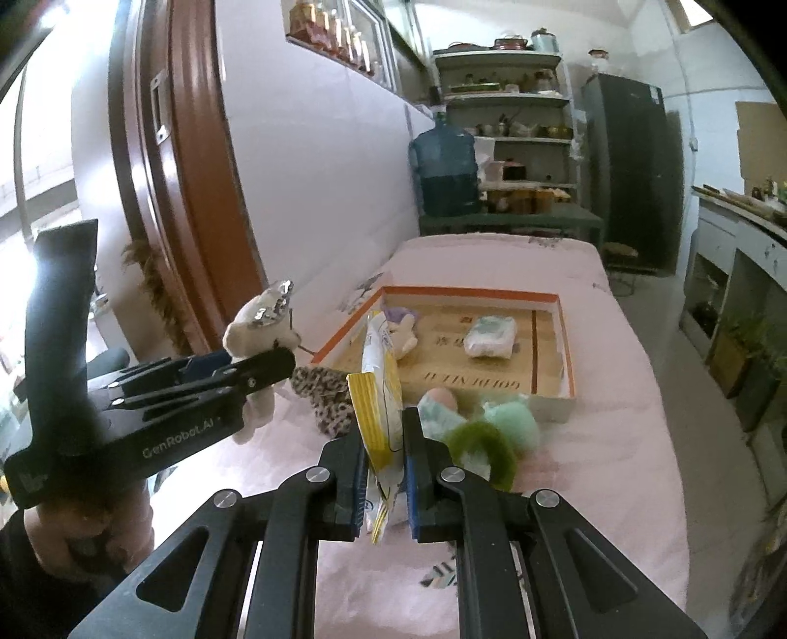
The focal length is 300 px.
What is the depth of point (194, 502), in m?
0.233
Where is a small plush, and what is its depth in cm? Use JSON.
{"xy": [401, 330], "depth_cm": 37.7}
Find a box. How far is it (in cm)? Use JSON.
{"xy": [561, 344], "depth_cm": 33.8}
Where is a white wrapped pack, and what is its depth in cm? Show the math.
Pixel: (492, 337)
Endpoints: (464, 335), (515, 338)
Span in pixels = √((515 − 464)² + (338 − 335)²) = 51 px
Real span ≈ 6.1 cm
Distance from the camera = focal length × real span ÷ span in pixels = 300 × 6.1 ÷ 51 = 35.9 cm
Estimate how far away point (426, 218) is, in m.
1.235
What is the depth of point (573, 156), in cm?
158.1
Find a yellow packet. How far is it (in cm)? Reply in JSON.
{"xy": [379, 389], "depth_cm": 10.7}
